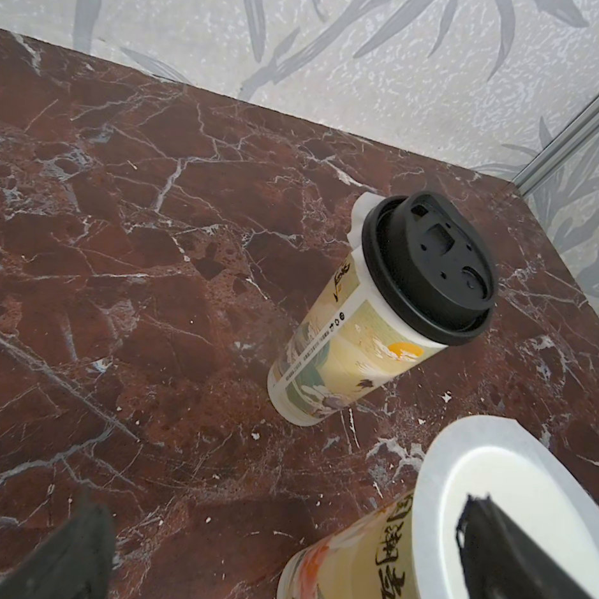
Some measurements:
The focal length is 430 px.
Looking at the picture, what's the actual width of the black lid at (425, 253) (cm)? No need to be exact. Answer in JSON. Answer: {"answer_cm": 9}
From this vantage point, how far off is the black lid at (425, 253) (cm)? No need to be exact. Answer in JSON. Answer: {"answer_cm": 23}
